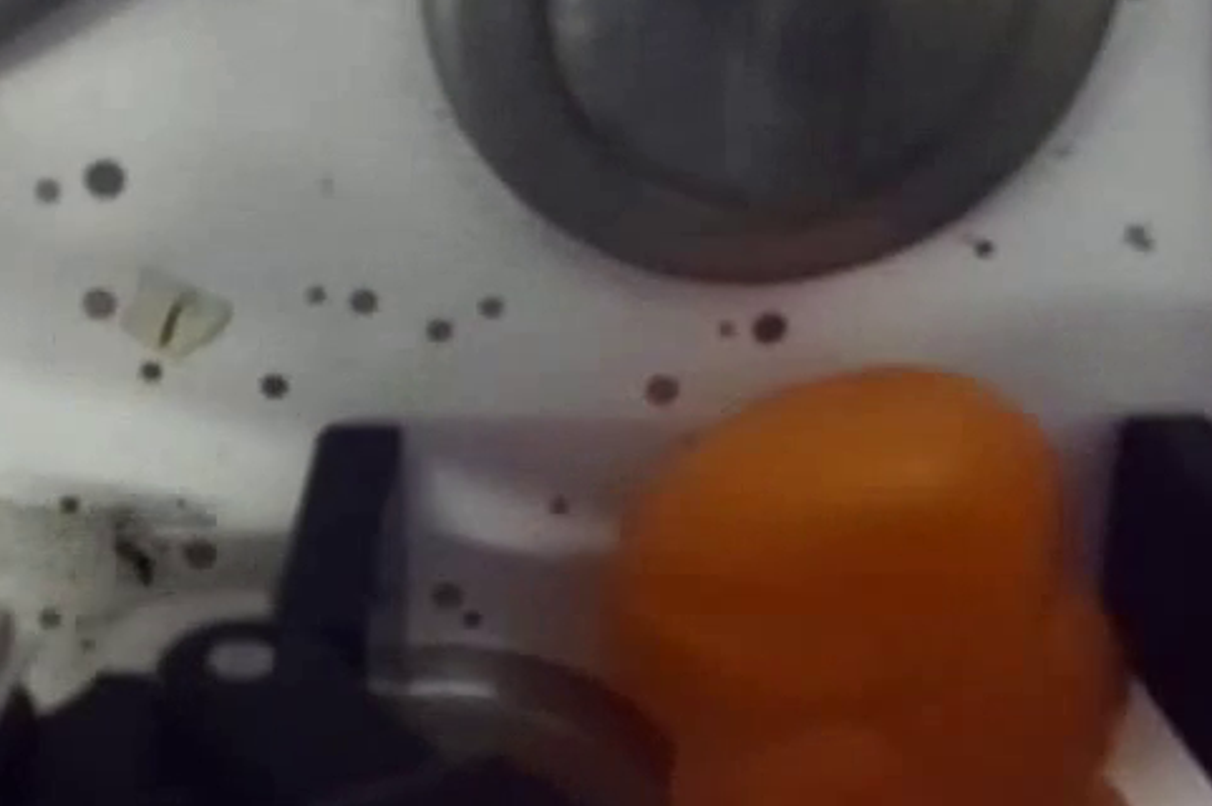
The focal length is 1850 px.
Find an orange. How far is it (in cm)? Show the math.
Location: (865, 618)
Edge pixels: (626, 697), (1110, 632)
Size in the image = sqrt((1110 - 626)^2 + (697 - 632)^2) = 488 px
Actual size: about 4.2 cm
Distance = focal length * actual size / size in the image = 1850 * 4.2 / 488 = 15.9 cm
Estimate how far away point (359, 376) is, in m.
0.159
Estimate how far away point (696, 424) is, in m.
0.162
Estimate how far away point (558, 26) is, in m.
0.138
